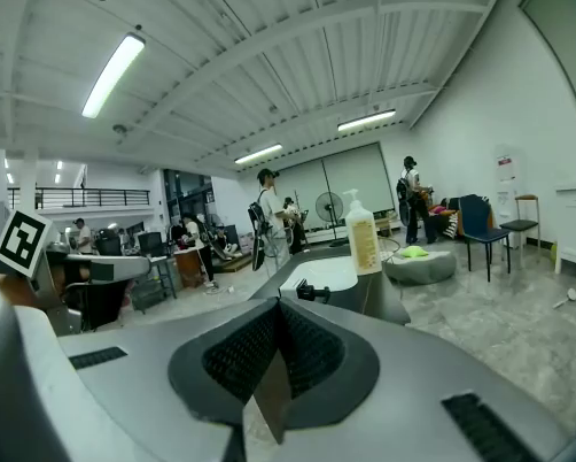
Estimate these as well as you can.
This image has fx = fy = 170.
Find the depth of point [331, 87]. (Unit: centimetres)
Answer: approx. 233.3 cm
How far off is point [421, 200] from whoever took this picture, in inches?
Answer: approx. 109.0 in
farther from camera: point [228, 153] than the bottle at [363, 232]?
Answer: yes
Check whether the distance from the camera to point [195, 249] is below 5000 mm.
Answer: yes
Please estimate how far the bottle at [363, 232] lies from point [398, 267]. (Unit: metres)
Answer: approx. 1.634 m
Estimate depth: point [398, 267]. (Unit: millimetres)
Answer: approx. 1820 mm
